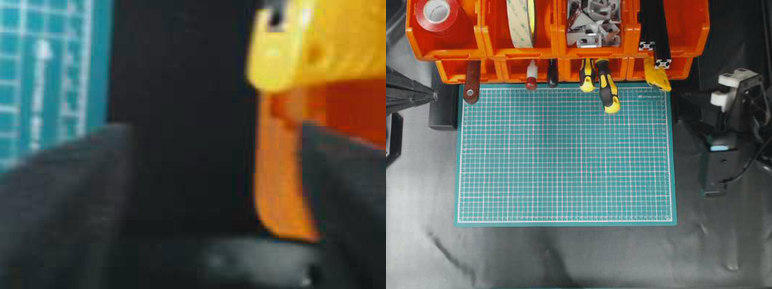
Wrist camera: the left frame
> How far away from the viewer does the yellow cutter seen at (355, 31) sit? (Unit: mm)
Around 229 millimeters.
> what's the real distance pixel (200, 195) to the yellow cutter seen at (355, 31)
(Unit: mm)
Around 196 millimeters.
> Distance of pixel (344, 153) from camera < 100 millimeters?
No.
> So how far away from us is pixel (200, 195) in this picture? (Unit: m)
Around 0.415 meters.
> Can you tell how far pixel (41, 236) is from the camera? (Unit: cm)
Around 9.6 centimeters.
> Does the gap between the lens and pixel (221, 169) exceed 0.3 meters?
Yes.
